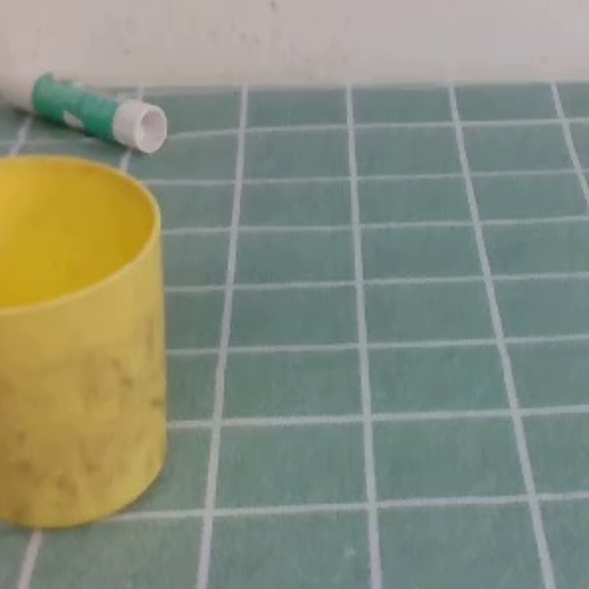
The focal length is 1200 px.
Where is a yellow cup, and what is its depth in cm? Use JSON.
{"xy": [20, 346], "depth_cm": 29.5}
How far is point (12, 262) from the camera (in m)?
0.360
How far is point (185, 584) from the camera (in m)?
0.339
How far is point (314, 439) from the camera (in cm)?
38.9
